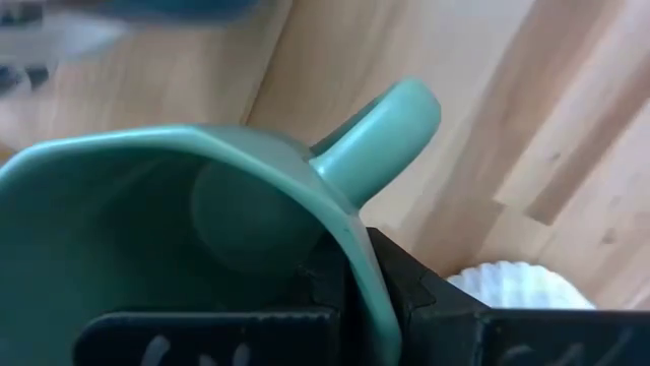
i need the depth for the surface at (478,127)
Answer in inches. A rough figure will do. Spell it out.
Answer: eight inches
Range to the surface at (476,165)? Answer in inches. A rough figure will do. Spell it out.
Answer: eight inches
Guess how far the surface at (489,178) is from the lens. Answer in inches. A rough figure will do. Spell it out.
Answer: eight inches
